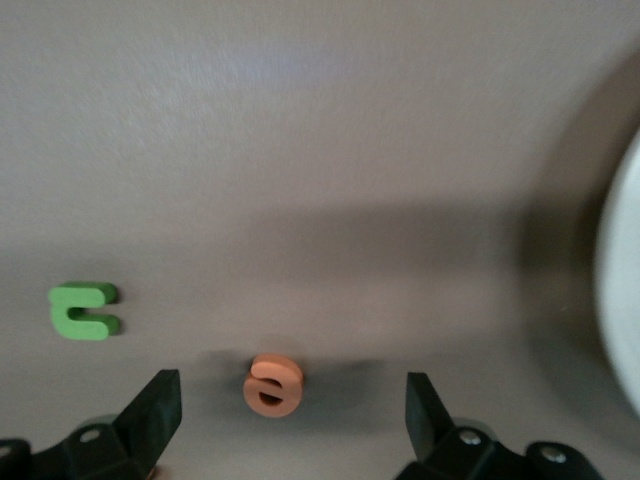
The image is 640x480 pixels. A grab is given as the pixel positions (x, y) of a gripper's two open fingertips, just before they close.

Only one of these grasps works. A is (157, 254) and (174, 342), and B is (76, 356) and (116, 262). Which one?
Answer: B

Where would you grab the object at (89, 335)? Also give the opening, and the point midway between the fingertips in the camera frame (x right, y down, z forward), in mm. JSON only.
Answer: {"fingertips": [[62, 252], [113, 362]], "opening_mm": 53, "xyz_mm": [-102, 29, 167]}

